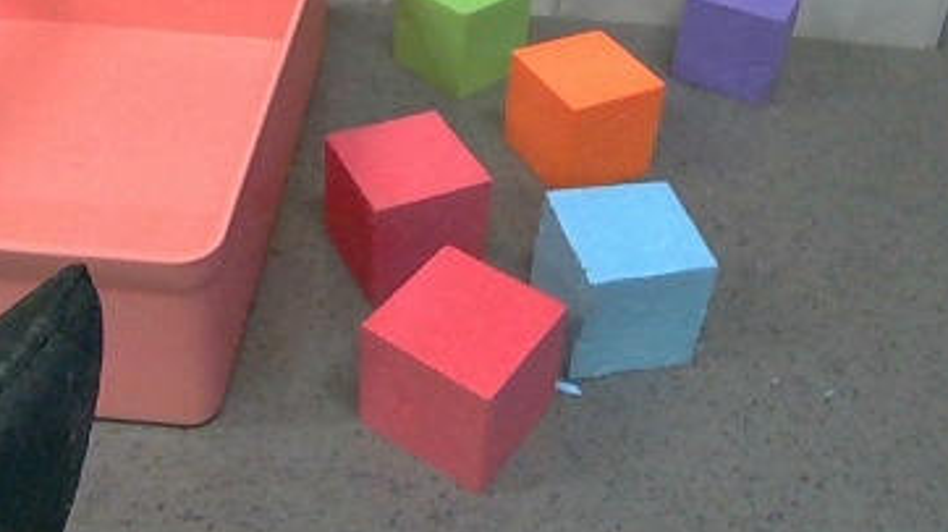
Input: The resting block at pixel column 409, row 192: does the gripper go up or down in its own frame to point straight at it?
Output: Down.
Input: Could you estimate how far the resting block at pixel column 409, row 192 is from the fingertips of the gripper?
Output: 36.8 centimeters.
